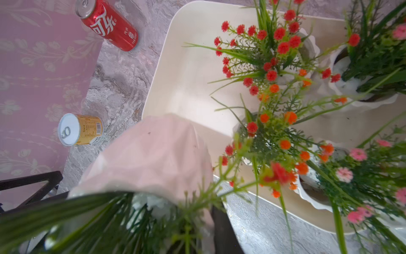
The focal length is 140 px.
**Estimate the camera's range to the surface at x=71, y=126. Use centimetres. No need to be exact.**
I'd estimate 35 centimetres.

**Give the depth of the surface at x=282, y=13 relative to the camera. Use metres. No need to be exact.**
Somewhere near 0.14 metres.

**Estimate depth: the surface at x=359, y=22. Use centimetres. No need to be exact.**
That's 15 centimetres.

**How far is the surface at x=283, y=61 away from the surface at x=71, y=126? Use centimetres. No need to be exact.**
roughly 45 centimetres

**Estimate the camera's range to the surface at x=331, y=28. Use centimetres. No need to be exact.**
Approximately 20 centimetres.

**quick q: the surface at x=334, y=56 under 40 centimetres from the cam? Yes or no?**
Yes.

